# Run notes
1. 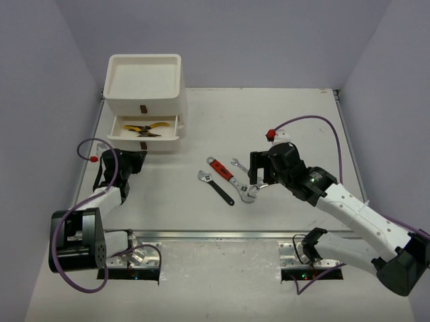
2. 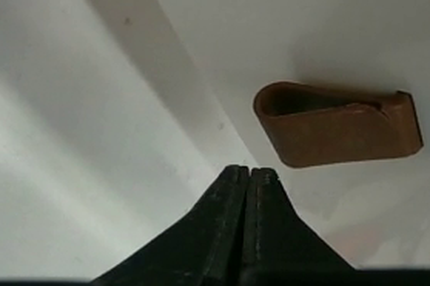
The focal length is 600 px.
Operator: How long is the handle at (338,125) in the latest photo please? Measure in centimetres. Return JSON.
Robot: {"answer_cm": 3}
